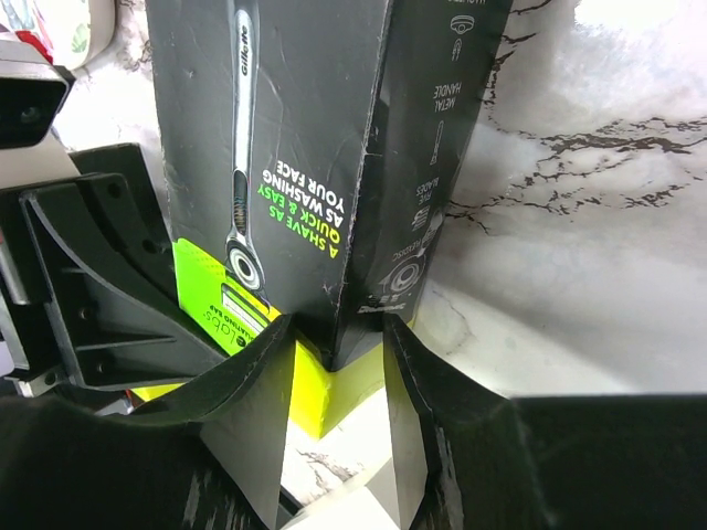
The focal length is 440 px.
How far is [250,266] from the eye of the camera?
152 mm

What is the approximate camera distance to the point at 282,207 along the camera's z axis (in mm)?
127

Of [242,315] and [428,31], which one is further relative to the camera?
[242,315]

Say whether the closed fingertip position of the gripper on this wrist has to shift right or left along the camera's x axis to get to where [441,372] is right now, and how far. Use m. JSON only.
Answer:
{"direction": "right", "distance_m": 0.024}

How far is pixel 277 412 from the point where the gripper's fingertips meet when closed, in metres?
0.04

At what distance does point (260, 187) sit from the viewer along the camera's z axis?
0.13m

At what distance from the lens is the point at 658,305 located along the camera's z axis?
0.12 meters

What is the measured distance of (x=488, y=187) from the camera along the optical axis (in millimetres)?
140

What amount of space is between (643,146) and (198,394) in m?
0.12

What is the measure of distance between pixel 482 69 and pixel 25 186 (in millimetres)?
197

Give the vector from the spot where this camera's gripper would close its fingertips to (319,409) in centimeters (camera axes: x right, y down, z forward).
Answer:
(-0.7, 3.0, 0.3)

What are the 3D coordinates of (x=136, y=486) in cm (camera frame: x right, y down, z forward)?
(-2.5, 2.5, 4.9)

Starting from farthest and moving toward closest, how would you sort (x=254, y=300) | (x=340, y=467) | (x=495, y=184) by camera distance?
1. (x=340, y=467)
2. (x=254, y=300)
3. (x=495, y=184)

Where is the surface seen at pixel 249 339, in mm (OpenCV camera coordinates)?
(-43, 29, 173)

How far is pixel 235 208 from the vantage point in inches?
5.65

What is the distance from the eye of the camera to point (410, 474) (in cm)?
8.1

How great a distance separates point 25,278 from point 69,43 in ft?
0.65

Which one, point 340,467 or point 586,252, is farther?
point 340,467

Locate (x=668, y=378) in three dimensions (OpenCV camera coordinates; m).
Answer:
(0.090, 0.032, 0.124)

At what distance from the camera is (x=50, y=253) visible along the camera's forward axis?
7.52 inches

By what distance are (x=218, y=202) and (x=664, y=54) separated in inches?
5.20

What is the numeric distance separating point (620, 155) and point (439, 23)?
0.194ft

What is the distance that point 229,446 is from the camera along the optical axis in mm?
71

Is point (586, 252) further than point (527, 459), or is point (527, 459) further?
point (586, 252)

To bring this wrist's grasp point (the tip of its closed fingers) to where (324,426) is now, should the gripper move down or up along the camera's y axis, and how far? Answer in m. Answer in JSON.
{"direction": "down", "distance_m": 0.039}

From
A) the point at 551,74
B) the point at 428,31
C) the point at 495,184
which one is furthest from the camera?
the point at 495,184

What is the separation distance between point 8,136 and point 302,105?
16.8 centimetres
